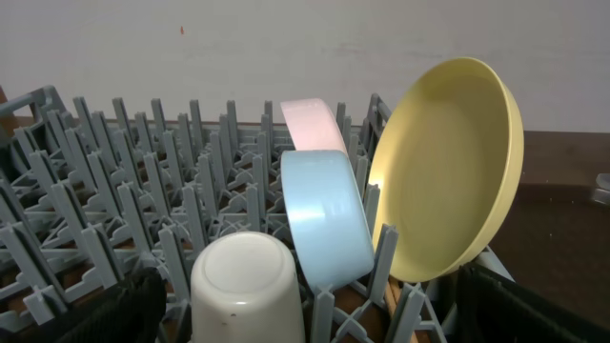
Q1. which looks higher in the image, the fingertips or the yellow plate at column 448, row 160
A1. the yellow plate at column 448, row 160

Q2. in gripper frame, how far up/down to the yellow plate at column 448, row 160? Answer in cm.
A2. down 3.1 centimetres

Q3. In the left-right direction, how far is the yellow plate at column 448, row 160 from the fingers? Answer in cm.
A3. right 11.6 centimetres

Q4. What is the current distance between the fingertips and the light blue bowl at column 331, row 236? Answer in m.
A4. approximately 0.102 metres

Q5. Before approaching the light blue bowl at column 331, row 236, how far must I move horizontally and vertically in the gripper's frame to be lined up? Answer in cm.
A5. right 1.6 centimetres, down 5.1 centimetres

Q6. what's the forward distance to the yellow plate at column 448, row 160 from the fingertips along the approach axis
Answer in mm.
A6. approximately 161 millimetres

